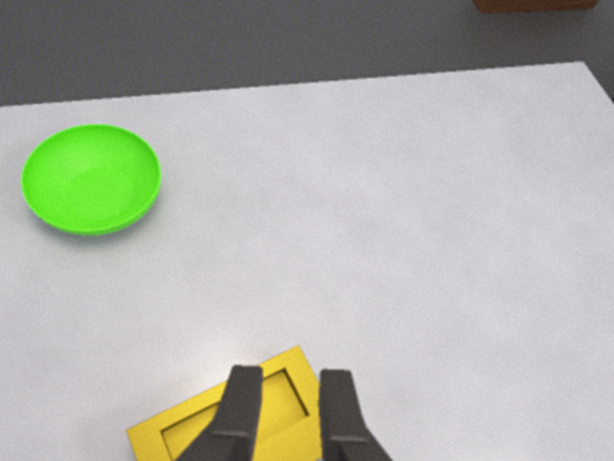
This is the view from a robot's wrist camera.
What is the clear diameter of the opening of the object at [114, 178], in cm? 10.1 centimetres.
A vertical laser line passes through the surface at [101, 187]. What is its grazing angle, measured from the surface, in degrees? 90°.
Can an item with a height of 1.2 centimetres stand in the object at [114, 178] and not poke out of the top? Yes.
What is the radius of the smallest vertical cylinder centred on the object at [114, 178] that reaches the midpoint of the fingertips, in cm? 23.3 centimetres.
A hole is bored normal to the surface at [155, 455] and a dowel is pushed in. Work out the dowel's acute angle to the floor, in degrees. 90°.
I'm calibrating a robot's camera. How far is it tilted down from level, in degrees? 58°.
